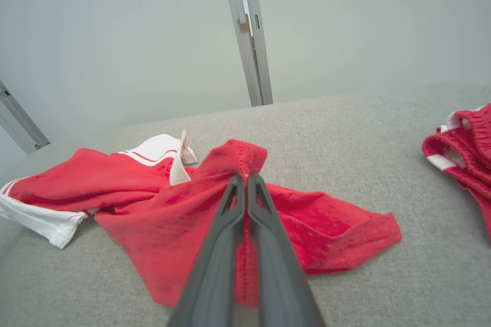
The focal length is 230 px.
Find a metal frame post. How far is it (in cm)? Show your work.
Position in the image: (248, 52)
Edge pixels: (240, 53), (265, 49)
Apparent size = sqrt((265 - 240)**2 + (53 - 49)**2) = 25 px
Actual size ~ 7.6 cm
Distance = focal length * actual size / apparent size = 230 * 7.6 / 25 = 69.9 cm
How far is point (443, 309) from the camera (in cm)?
13.8
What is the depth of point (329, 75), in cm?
66.1
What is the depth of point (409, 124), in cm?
28.7
